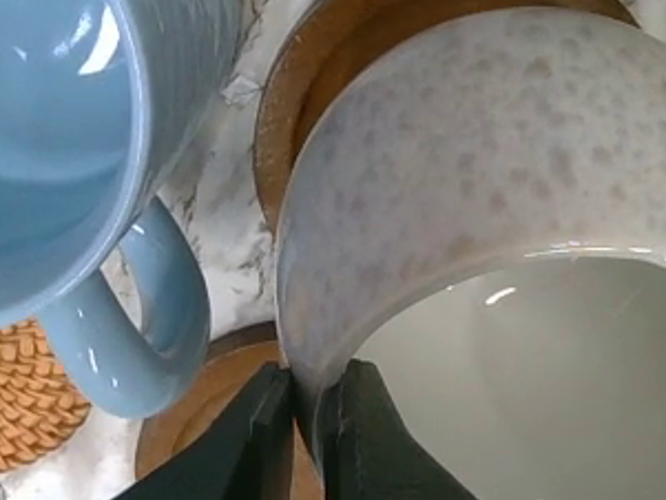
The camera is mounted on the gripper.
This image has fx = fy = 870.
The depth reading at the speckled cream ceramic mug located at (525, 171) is 4.7 in.
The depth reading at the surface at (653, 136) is 4.9 in.
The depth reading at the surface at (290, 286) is 5.5 in.
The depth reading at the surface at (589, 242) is 4.4 in.
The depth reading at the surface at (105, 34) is 8.4 in.
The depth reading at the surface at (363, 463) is 3.7 in.
